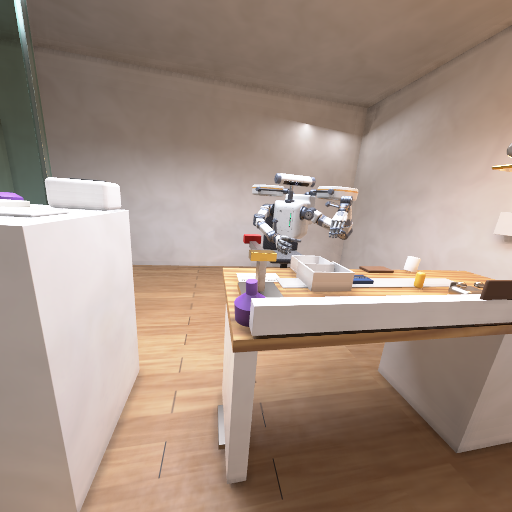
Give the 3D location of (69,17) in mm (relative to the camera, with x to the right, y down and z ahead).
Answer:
(-1805, -2308, 2089)

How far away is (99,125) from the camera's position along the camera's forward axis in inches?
113.05

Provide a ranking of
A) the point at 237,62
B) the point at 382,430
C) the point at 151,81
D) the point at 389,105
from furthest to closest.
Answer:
the point at 389,105, the point at 151,81, the point at 237,62, the point at 382,430

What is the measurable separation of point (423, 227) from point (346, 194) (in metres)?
1.685

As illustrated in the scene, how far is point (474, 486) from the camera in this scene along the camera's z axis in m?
0.929

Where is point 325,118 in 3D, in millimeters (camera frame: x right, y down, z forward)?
(1094, -2165, 3398)

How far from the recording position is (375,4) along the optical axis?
1717 millimetres

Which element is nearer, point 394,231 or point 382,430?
point 382,430

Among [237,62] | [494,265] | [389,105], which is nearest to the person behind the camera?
[494,265]

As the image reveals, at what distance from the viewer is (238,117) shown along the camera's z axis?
10.372 feet

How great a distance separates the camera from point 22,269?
0.530m

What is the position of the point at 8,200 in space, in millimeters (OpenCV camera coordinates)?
(-997, -224, 869)

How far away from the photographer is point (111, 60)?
8.942 ft

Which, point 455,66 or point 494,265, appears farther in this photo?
point 455,66

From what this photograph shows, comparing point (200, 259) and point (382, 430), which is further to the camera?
point (200, 259)

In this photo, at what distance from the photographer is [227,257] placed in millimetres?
3670

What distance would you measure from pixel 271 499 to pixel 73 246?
1.183 m

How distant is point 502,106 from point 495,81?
260 mm

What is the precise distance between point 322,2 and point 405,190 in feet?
6.872

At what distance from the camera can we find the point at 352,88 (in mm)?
2944

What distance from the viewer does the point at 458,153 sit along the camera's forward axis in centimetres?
217.2

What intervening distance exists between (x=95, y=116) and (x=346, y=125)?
364.3cm

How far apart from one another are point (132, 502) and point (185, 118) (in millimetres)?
3663
